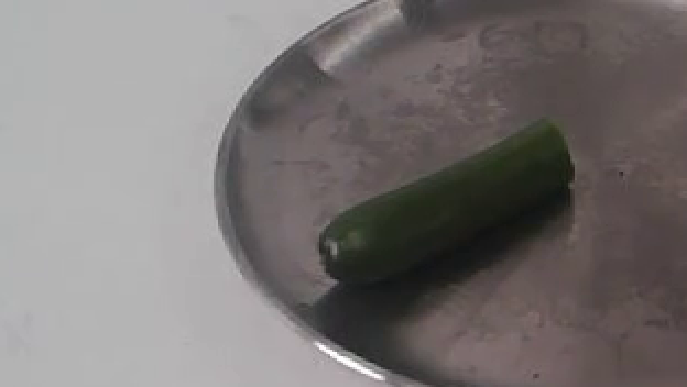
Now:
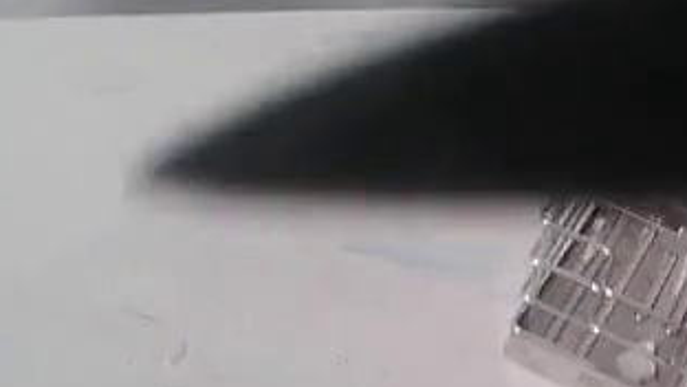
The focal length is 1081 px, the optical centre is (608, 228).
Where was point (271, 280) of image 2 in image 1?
out of view
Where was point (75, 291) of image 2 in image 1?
out of view
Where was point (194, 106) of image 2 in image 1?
out of view
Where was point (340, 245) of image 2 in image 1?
out of view
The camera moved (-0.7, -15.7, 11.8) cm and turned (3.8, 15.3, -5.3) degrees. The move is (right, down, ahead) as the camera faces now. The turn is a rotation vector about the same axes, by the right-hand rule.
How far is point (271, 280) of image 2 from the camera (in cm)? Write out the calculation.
Match in image 1: out of view, so can't triangulate
Depth: about 44.3 cm
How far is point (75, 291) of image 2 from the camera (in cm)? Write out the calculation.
Match in image 1: out of view, so can't triangulate
Depth: about 40.9 cm
